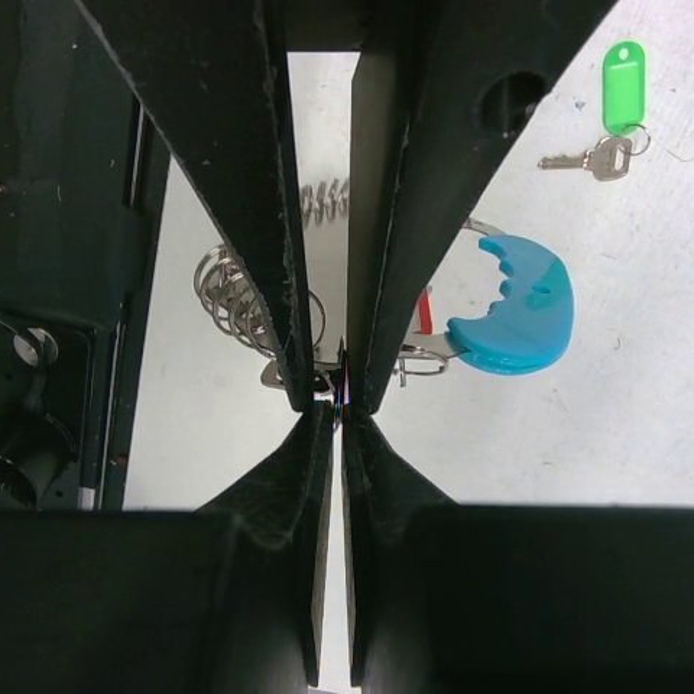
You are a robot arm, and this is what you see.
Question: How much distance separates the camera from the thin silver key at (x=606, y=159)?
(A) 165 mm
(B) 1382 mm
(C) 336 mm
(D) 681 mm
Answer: (C) 336 mm

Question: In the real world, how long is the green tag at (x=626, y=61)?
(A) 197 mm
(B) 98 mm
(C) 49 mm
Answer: (C) 49 mm

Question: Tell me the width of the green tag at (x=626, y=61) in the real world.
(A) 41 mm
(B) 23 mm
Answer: (B) 23 mm

